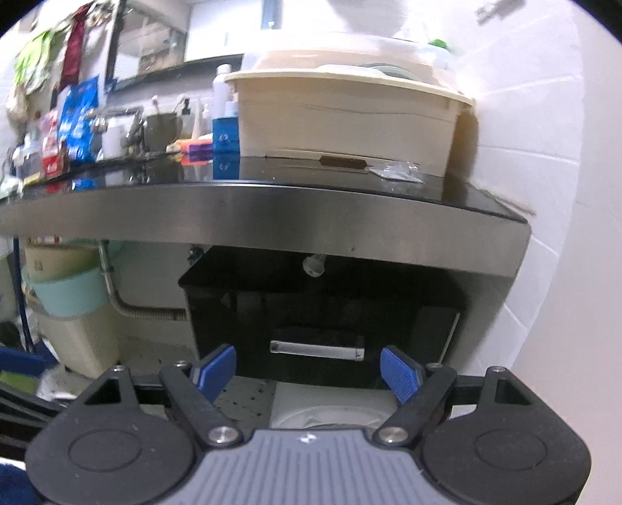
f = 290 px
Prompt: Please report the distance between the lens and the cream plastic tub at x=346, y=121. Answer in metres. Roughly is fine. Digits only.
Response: 0.42

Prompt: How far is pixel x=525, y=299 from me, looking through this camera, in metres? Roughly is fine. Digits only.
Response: 0.28

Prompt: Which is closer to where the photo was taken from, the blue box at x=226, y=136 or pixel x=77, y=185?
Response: pixel x=77, y=185

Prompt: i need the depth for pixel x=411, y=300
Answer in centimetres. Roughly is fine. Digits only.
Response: 43

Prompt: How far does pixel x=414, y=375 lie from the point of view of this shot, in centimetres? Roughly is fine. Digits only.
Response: 9

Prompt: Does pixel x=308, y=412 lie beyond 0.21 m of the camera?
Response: yes

